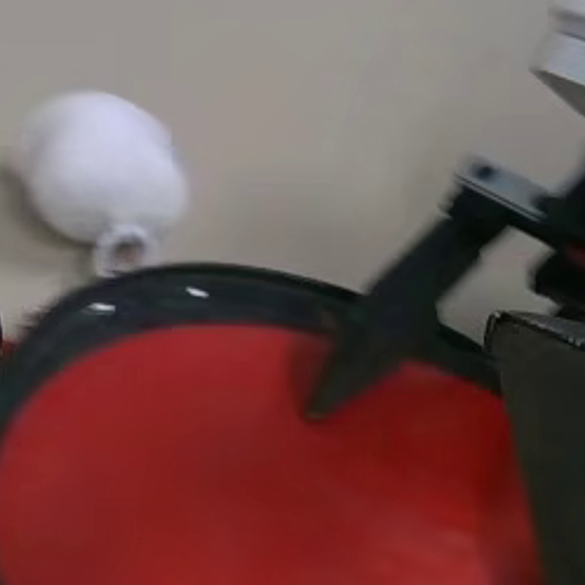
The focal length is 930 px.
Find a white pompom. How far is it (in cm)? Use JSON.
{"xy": [95, 163], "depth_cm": 30.1}
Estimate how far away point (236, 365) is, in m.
0.26
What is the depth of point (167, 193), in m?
0.31
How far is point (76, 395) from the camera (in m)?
0.24
